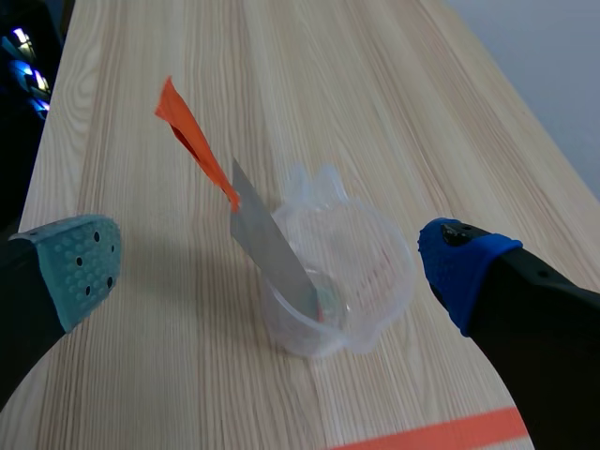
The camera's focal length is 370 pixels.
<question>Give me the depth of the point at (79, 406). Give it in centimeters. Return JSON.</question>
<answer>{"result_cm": 22.2}</answer>
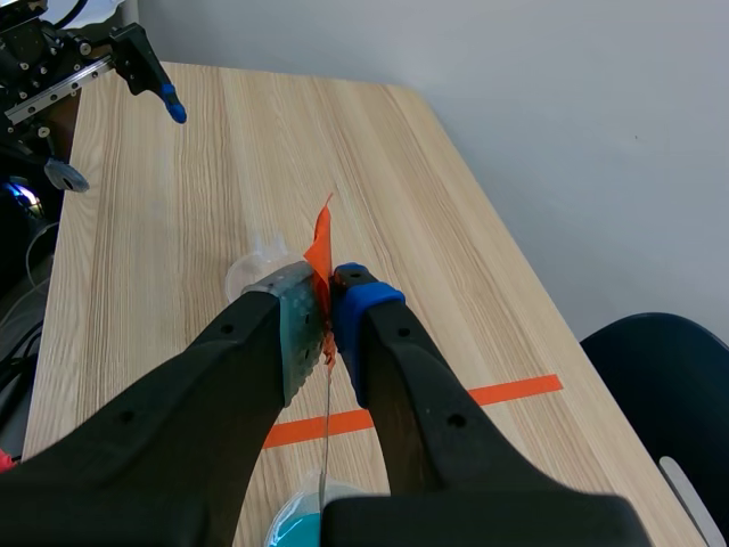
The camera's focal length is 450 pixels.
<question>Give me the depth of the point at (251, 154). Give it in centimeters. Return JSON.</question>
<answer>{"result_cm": 65.8}</answer>
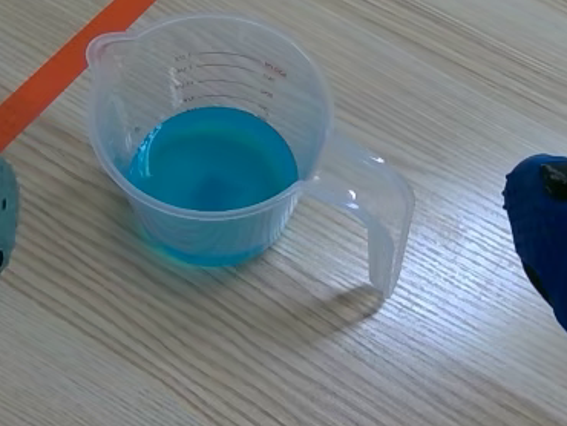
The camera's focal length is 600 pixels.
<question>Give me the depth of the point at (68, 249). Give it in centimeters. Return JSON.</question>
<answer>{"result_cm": 29.4}</answer>
